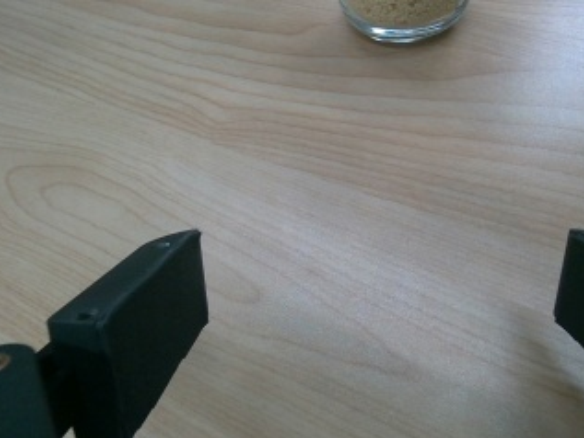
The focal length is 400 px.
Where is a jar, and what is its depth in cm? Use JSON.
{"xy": [393, 21], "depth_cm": 16.6}
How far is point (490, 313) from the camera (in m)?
0.113
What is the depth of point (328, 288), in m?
0.122
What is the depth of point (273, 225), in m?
0.136
